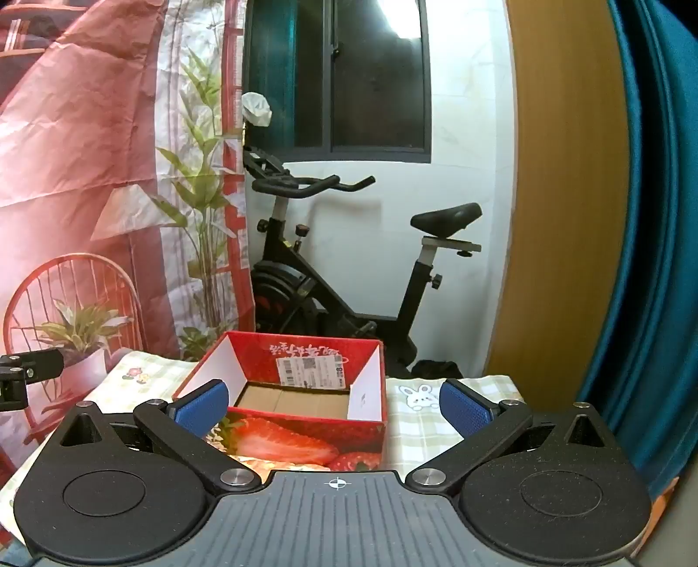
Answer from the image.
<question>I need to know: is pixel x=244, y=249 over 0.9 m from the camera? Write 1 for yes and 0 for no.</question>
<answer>1</answer>
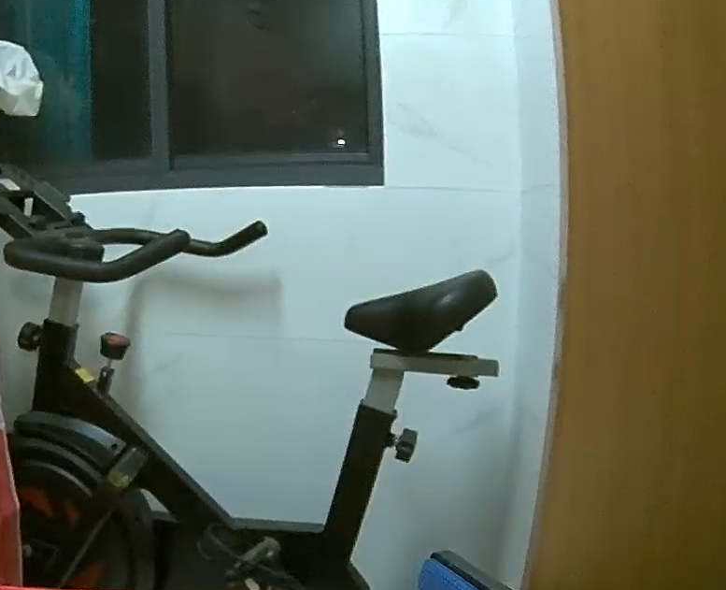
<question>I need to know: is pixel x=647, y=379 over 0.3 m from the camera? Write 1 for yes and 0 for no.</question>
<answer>1</answer>
